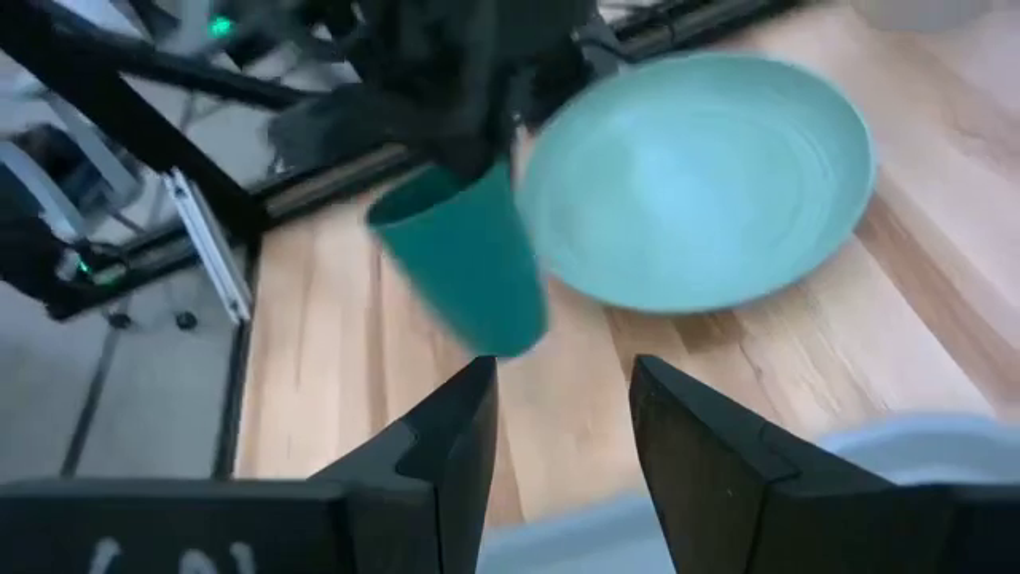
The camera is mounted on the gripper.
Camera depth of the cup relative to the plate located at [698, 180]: closer.
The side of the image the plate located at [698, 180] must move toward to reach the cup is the left.
